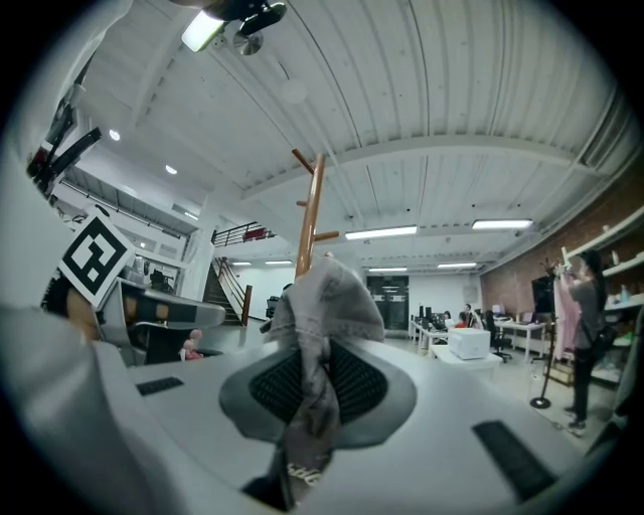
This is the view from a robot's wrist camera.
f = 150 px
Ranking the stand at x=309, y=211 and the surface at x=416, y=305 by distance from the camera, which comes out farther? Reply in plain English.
The surface at x=416, y=305 is further away.

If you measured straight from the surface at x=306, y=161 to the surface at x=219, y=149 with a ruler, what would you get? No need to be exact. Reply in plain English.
Around 1.9 m.

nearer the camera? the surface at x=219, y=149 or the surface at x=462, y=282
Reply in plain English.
The surface at x=219, y=149 is closer.

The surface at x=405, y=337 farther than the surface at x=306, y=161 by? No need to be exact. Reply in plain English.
Depth difference is 4.2 m.

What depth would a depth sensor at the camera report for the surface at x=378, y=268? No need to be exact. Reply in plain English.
The depth is 4.8 m.

